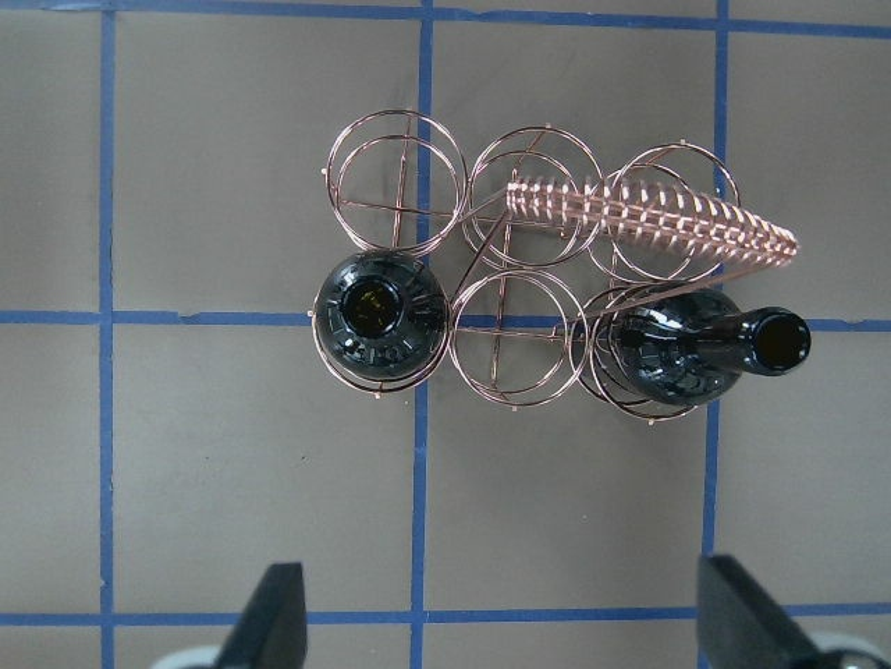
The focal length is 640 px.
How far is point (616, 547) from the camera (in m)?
0.529
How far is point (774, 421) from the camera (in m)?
0.532
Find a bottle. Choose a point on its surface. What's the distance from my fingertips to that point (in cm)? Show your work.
Where the fingertips would meet: at (497, 572), depth ≈ 16.0 cm
Bottle: at (682, 347), depth ≈ 33.6 cm
Forward = object depth − fingertip depth = 33.6 − 16.0 = 17.6 cm
Right of the fingertips ≈ 10.9 cm
Down from the fingertips ≈ -5.1 cm
Distance = √(forward² + right² + down²) = √(17.6² + 10.9² + (-5.1)²) = 21.3 cm
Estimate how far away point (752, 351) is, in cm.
26.8
